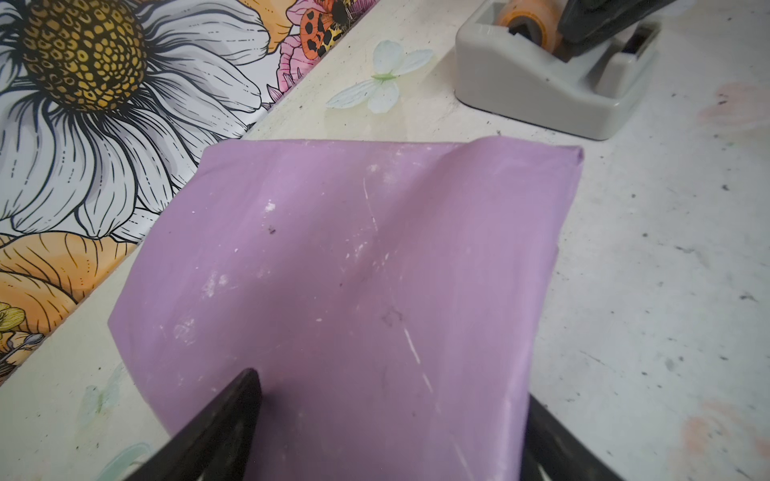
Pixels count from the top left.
How far forward, along the gripper's axis, is the paper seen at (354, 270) from the tips of the jaws in cm? Reply in plain English.
That'd be 2.2 cm.

Where does the paper sit laterally compared with the fingertips in cm? Reply in plain English.
Just about 0.7 cm to the left.

To point my fingers straight at the paper, up or down in my image? Reply in plain English.
Up from the camera's view.

